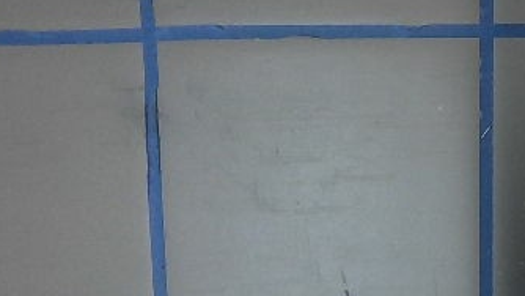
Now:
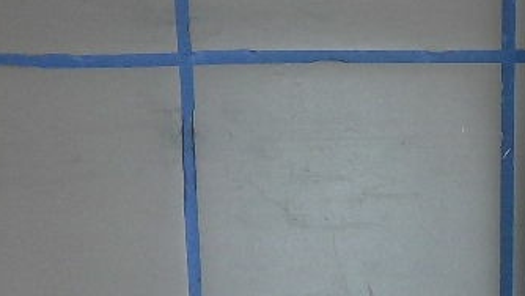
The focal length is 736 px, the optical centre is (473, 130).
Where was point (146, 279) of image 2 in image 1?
[109, 267]
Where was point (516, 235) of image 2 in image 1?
[495, 218]
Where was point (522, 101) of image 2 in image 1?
[501, 78]
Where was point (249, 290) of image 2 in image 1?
[216, 277]
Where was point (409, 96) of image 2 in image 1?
[383, 73]
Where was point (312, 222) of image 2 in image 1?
[282, 206]
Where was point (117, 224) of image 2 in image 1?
[77, 209]
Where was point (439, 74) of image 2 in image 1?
[414, 50]
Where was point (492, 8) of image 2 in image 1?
out of view
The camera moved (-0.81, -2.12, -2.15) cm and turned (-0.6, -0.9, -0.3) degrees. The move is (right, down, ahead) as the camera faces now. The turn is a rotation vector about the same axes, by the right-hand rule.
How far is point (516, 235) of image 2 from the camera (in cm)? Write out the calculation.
Match in image 1: (495, 218)
Lens distortion: small
Corrected for the turn = (495, 218) rotated by (0.6, 0.9, 0.3) degrees = (506, 210)
Parallax in y = 210 - 235 = -25 px
Pixels from centre = 210 - 130 = 80 px
Depth = (focal length * move down - pixels from centre * move ahead) / parallax = (736 * (-2.12) - 80 * (-2.15)) / (-25) = (-1560.32 - (-172)) / (-25) = -1388.32 / (-25) = 55.5 cm
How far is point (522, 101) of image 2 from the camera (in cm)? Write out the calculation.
Match in image 1: (501, 78)
Lens distortion: small
Corrected for the turn = (501, 78) rotated by (0.6, 0.9, 0.3) degrees = (513, 70)
Parallax in y = 70 - 101 = -31 px
Pixels from centre = 70 - 130 = -60 px
Depth = (focal length * move down - pixels from centre * move ahead) / parallax = (736 * (-2.12) - (-60) * (-2.15)) / (-31) = (-1560.32 - 129) / (-31) = -1689.32 / (-31) = 54.5 cm
